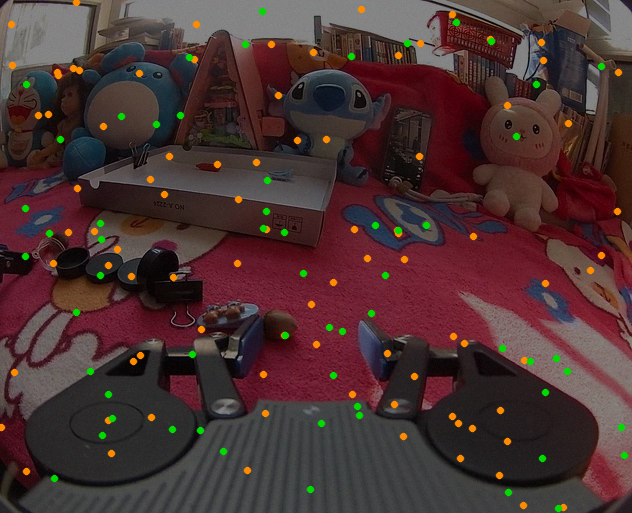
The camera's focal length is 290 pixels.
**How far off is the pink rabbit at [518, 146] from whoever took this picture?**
Roughly 15.8 inches from the viewpoint.

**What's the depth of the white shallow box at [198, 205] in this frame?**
About 10.2 inches from the camera.

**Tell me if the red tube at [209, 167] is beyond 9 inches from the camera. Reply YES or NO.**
YES.

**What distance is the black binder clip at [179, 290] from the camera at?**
The black binder clip at [179, 290] sits about 7.0 inches away.

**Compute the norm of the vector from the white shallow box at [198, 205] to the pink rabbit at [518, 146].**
I'd say 20.0 inches.

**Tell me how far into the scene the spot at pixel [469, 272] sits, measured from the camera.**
About 10.5 inches.

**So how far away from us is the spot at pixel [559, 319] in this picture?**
8.1 inches, roughly.

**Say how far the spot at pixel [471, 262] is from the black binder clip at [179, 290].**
They're about 11.0 inches apart.

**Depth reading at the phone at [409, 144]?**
Somewhere near 19.6 inches.

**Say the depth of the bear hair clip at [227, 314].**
That's 6.6 inches.

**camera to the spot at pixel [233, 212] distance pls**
Around 10.2 inches.

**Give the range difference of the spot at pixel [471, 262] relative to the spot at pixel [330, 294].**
The spot at pixel [471, 262] is 2.8 inches farther back.

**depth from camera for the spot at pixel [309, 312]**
Approximately 7.6 inches.

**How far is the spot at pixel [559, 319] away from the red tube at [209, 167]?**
My estimate is 19.8 inches.

